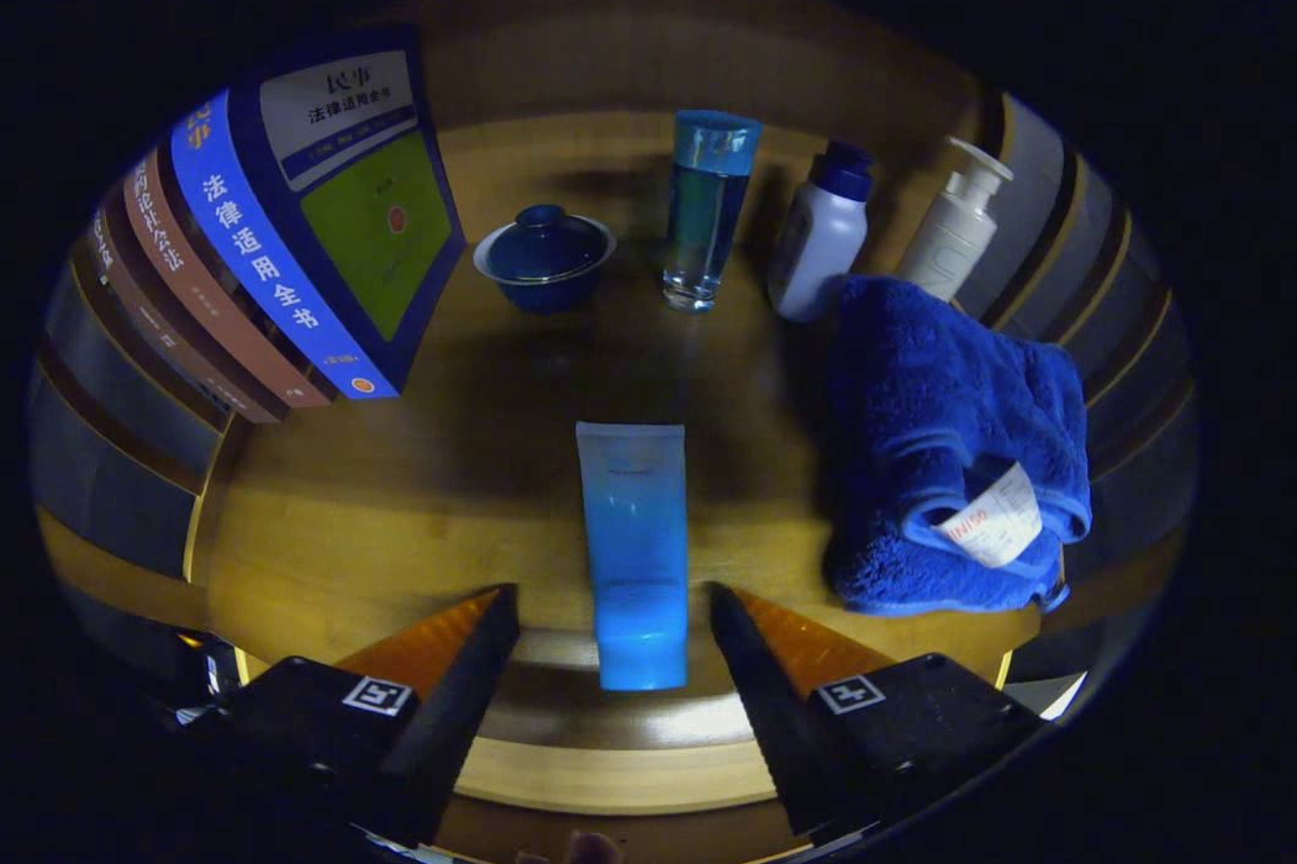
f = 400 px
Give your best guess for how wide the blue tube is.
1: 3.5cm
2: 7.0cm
1
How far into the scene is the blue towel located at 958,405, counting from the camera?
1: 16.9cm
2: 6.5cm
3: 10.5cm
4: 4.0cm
3
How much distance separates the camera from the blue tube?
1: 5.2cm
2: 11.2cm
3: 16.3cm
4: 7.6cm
3
